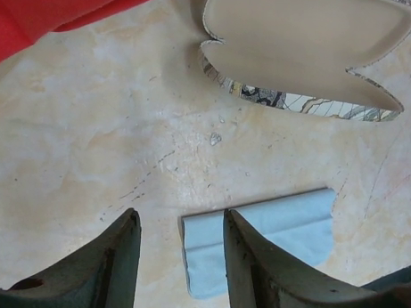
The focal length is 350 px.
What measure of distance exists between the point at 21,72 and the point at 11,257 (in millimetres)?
112

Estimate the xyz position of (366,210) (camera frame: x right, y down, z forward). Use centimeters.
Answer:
(14.6, 5.2, 32.6)

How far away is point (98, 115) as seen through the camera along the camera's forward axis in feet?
0.717

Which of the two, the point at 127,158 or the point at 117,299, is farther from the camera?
the point at 127,158

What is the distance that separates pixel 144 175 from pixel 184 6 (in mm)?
117

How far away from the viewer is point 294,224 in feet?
0.946

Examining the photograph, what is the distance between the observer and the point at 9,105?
19.6 cm

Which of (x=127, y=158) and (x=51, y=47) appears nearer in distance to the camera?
(x=51, y=47)

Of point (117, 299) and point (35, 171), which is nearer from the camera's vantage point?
point (117, 299)

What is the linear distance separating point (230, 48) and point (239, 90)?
0.065m

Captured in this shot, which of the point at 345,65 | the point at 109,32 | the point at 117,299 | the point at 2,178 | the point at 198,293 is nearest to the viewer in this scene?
the point at 117,299

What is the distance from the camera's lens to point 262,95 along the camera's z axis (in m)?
0.207

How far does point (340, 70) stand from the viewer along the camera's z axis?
295 millimetres

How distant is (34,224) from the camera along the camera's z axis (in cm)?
20.7

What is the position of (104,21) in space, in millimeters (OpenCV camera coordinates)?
(-63, -82, 216)

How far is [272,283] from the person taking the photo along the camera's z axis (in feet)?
0.243

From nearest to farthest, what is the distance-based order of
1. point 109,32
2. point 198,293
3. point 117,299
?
point 117,299, point 109,32, point 198,293

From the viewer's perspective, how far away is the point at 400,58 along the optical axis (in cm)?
32.7

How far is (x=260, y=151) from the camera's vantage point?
27.3cm

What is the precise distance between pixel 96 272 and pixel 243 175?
0.195 metres

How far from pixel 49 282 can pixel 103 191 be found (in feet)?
0.512

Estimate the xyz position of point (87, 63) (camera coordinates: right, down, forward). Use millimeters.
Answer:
(-73, -56, 213)

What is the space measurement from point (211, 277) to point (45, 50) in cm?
19.4
